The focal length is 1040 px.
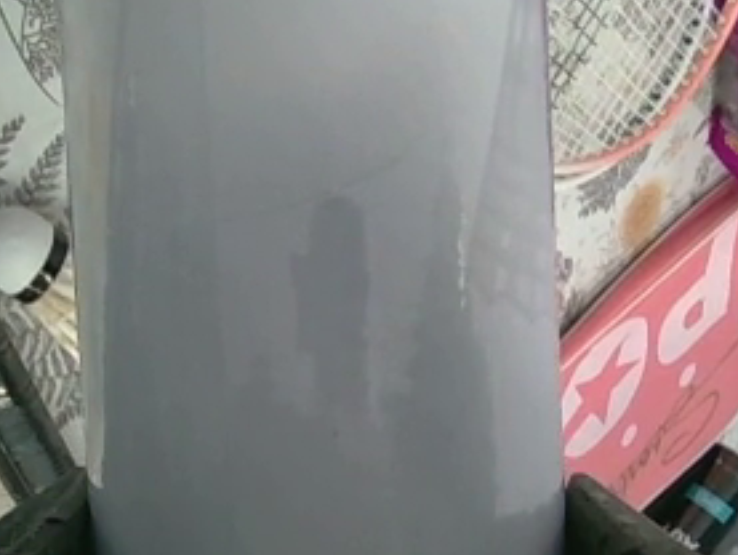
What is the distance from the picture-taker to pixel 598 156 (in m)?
0.550

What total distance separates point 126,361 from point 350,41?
0.136 ft

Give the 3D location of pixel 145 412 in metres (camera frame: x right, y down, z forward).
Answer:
(-0.024, 0.015, 0.111)

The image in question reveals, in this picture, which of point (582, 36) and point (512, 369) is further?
point (582, 36)

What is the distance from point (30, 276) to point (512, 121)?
0.232 metres

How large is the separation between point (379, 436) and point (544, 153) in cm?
3.9

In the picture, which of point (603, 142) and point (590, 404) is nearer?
point (603, 142)

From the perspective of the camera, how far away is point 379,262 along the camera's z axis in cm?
10.8

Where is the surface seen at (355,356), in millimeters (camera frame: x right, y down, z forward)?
(-1, 8, 107)

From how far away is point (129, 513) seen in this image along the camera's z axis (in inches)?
4.49

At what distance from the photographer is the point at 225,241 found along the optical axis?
107 mm

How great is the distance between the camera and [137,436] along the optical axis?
0.112 meters

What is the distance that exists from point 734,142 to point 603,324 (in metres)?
0.133

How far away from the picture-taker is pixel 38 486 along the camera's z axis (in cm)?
35.2

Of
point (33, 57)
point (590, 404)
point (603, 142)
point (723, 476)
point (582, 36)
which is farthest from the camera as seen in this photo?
point (723, 476)

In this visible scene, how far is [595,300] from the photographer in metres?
0.628

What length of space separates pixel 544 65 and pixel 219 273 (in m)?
0.047

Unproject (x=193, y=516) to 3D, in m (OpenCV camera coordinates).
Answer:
(-0.019, 0.025, 0.109)

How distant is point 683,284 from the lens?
2.167 feet

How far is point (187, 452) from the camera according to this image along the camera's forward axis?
109 mm

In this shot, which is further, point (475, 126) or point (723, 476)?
point (723, 476)

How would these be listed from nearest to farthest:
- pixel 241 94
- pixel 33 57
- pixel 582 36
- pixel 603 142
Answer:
1. pixel 241 94
2. pixel 33 57
3. pixel 582 36
4. pixel 603 142
